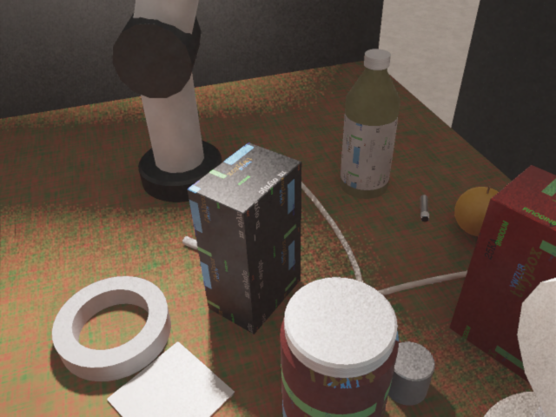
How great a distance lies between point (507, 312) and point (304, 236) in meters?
0.255

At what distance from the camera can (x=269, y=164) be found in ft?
1.517

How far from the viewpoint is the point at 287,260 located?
518 millimetres

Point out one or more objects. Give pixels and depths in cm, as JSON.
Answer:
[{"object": "jar", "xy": [337, 350], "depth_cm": 33.7}]

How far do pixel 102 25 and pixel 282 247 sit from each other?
565 millimetres

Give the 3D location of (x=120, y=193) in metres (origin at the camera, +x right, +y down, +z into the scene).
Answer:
(-0.222, -0.021, 0.704)

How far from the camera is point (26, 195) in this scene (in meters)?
0.706

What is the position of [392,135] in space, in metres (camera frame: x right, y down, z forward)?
(0.144, -0.092, 0.629)

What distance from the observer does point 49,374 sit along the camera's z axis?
0.485m

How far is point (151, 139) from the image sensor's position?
2.173 ft

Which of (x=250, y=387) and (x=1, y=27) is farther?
(x=1, y=27)

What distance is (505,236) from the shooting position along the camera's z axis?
1.350 feet

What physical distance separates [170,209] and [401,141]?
37.5 centimetres

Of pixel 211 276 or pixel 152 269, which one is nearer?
pixel 211 276

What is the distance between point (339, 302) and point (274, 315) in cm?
17.8

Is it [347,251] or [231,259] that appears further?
[347,251]

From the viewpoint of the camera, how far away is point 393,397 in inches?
17.82

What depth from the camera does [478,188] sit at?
603mm
